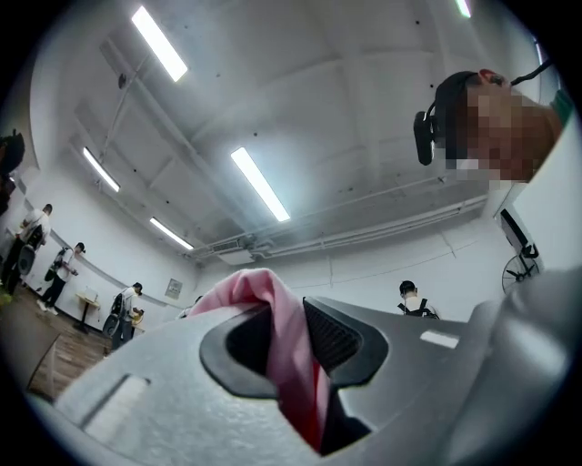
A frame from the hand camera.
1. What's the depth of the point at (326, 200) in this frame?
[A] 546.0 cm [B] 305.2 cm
B
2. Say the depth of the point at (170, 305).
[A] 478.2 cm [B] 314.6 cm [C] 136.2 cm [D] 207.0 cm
B
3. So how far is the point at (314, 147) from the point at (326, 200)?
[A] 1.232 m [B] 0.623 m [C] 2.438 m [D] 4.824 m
A
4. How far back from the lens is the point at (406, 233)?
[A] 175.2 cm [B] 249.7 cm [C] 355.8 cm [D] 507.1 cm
B
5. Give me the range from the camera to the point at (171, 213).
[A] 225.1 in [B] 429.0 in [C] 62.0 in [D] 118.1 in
D
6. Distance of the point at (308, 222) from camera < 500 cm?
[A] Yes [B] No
A
